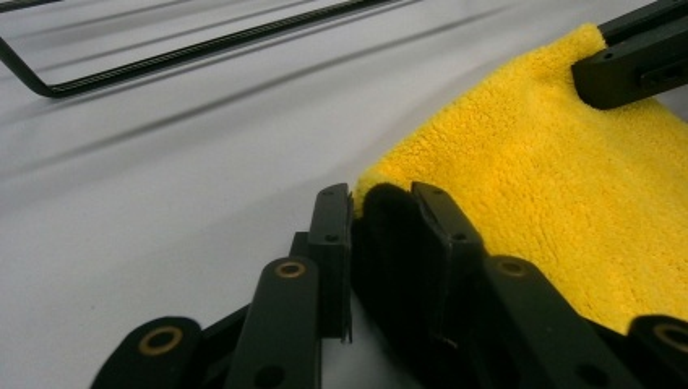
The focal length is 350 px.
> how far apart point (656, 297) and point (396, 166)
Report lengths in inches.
About 3.1 in
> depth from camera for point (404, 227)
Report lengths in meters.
About 0.088 m
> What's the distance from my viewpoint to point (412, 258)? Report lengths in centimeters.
About 8.6 cm
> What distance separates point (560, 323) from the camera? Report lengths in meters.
About 0.054 m
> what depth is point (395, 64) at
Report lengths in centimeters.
About 15.4 cm
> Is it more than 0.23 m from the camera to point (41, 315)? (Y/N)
N
